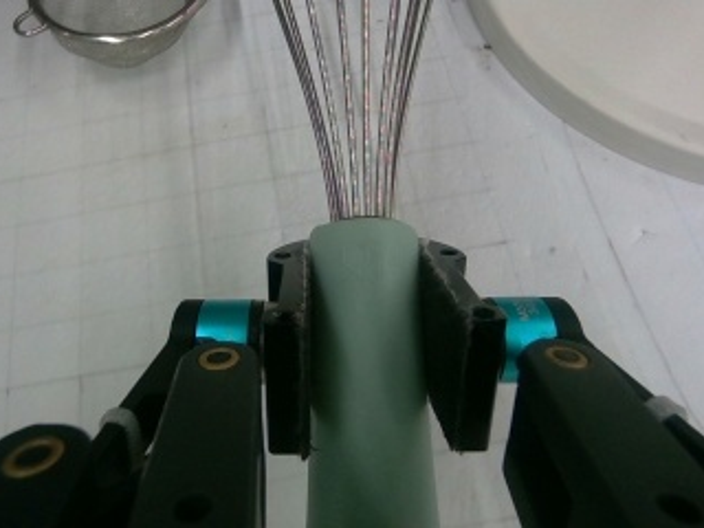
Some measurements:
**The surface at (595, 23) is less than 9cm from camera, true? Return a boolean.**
False

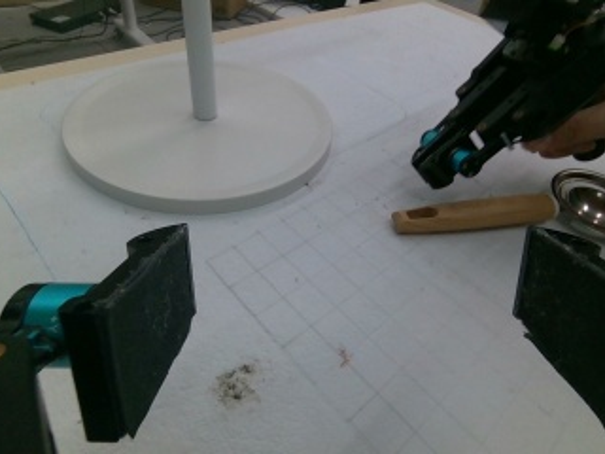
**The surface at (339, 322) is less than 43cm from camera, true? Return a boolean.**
True

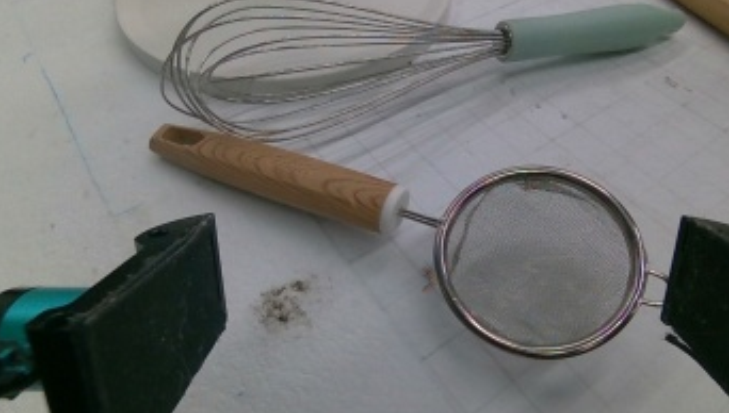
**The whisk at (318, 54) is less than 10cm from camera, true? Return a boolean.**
False

